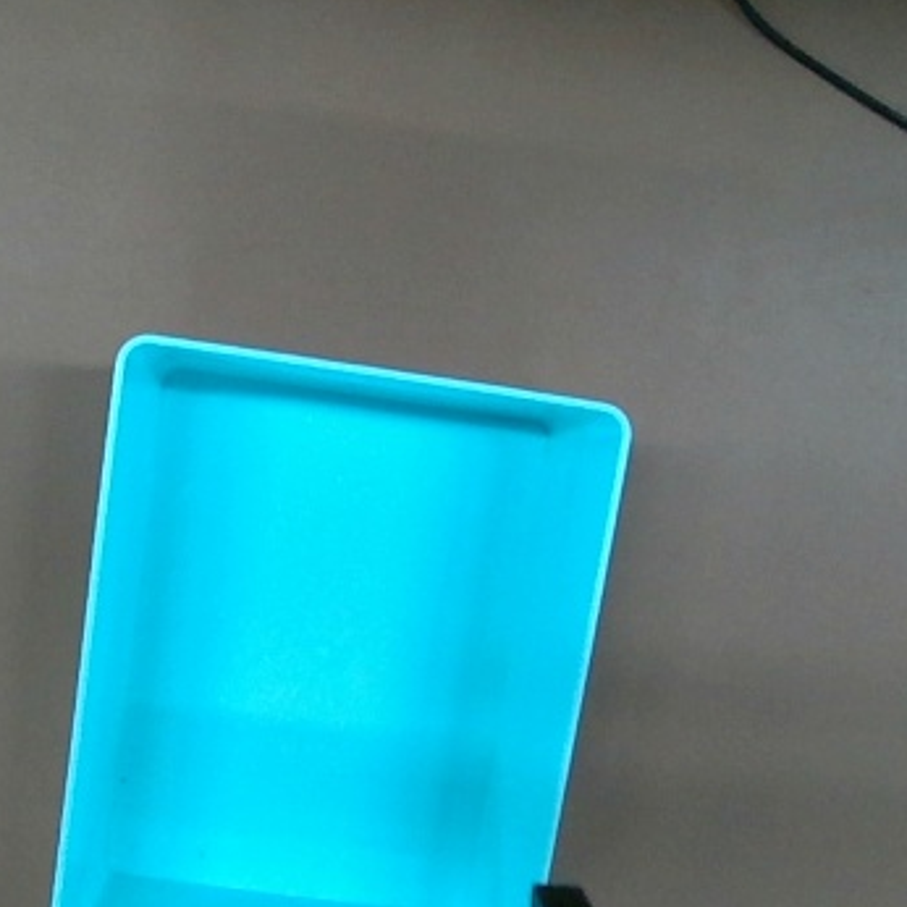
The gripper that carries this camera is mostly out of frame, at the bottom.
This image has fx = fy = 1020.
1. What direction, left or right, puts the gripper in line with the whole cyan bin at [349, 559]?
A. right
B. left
A
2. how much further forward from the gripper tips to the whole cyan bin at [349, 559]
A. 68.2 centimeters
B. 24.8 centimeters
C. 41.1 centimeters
C
